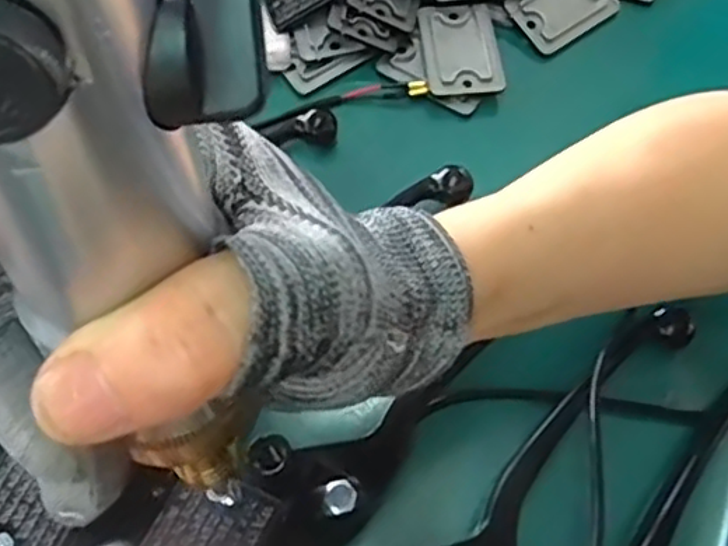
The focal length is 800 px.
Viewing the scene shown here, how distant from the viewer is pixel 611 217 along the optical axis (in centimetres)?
24.3

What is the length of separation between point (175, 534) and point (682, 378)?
20.2cm

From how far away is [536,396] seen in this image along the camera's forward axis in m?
0.322

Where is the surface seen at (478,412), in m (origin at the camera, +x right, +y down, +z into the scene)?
(0.044, 0.053, 0.323)

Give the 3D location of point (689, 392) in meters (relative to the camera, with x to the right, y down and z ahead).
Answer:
(0.128, 0.046, 0.328)

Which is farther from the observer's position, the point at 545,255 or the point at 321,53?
the point at 321,53

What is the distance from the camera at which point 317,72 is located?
0.382m

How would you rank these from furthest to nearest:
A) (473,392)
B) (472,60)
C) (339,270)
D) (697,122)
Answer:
(472,60) > (473,392) > (697,122) > (339,270)

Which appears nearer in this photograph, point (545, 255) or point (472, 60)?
point (545, 255)

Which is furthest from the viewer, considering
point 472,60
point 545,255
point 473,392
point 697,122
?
point 472,60

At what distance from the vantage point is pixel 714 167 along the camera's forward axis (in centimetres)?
25.8

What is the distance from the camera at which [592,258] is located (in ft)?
0.792

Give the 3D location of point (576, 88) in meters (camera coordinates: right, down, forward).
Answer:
(0.106, -0.093, 0.396)

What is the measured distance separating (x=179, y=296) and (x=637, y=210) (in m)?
0.170

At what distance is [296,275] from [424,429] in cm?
19.9

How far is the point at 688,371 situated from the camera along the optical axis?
328 millimetres

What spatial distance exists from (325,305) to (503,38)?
0.971 feet

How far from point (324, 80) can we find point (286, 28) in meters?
0.032

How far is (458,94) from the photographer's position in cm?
37.1

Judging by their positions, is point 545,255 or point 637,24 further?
point 637,24

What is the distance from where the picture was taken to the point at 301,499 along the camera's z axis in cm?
27.4

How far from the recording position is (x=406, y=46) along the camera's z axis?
0.386 m

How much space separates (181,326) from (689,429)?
260 mm
